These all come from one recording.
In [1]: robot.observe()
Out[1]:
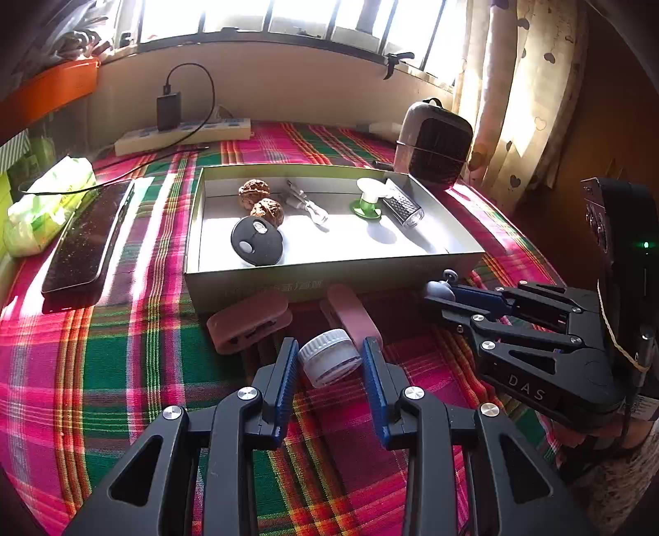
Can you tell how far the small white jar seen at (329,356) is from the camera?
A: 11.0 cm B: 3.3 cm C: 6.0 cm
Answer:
A
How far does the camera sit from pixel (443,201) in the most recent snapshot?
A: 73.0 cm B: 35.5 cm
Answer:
B
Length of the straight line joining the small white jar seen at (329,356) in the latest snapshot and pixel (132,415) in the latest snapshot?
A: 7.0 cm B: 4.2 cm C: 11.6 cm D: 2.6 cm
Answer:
C
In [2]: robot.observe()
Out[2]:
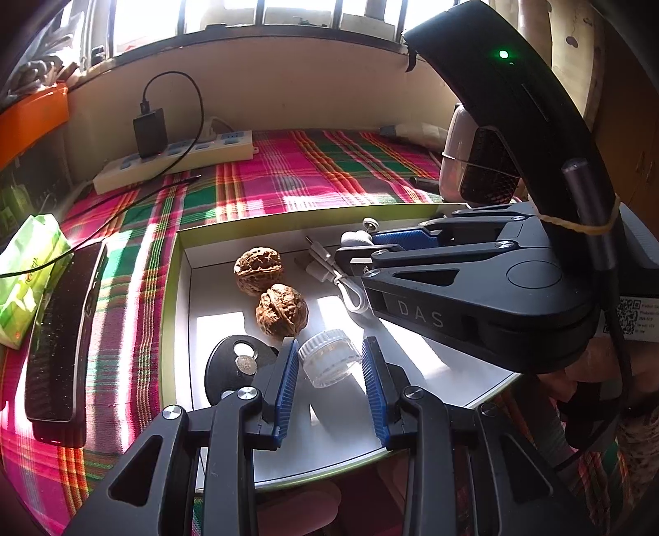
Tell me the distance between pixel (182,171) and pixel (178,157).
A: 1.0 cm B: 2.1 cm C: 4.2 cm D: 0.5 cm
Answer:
B
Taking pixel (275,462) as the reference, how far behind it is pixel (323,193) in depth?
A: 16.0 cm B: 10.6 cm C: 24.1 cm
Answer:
A
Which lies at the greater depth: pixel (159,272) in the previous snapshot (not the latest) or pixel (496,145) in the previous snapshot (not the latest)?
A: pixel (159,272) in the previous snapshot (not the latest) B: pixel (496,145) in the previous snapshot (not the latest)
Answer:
B
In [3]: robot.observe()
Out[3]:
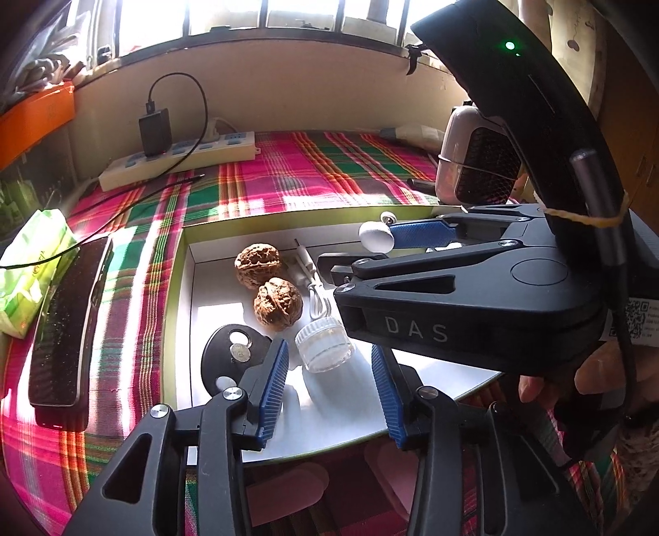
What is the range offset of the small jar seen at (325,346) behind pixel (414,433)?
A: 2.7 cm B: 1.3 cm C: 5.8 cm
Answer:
C
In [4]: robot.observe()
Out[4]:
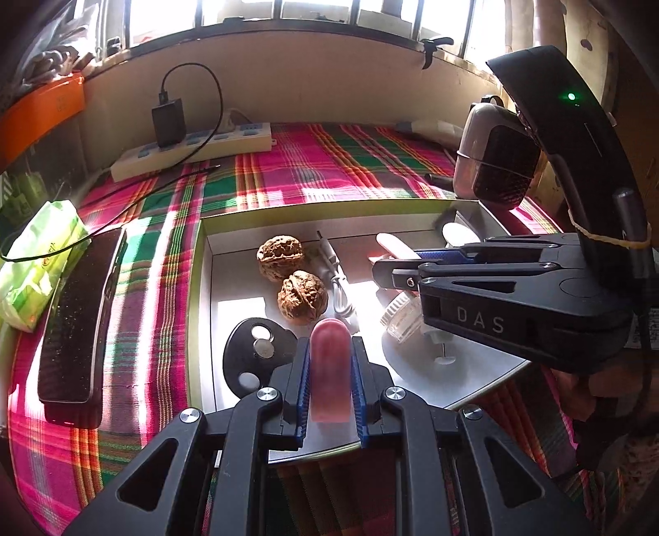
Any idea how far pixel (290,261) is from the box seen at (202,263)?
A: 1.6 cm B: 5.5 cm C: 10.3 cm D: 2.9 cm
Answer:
B
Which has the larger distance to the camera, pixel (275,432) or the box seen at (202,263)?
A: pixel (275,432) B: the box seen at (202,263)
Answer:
B
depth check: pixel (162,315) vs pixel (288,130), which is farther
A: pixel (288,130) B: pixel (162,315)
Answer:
A
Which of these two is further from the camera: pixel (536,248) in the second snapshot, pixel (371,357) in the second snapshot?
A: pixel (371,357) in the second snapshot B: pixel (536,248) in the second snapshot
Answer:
A
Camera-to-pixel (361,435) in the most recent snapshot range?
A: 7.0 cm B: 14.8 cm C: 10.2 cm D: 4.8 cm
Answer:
A
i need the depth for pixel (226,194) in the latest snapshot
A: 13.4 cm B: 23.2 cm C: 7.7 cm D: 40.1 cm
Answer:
B
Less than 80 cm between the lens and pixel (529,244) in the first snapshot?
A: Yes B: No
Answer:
A
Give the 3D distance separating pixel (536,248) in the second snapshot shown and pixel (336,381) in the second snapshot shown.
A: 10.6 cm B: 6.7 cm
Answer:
A
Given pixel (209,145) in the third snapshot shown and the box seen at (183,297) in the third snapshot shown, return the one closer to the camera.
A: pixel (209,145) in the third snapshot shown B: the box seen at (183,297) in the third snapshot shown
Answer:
B
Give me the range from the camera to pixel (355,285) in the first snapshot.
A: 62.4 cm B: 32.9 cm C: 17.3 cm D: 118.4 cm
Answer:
C
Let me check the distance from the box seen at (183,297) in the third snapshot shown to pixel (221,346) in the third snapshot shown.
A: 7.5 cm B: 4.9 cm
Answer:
B
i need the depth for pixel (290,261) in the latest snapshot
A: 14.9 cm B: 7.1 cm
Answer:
A
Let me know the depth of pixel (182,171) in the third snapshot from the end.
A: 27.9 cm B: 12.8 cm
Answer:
A
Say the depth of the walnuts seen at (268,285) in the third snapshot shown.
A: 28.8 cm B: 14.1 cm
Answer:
B
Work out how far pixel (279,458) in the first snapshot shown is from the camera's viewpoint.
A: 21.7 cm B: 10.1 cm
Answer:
B
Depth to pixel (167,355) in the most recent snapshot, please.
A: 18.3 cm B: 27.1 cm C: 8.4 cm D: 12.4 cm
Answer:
D
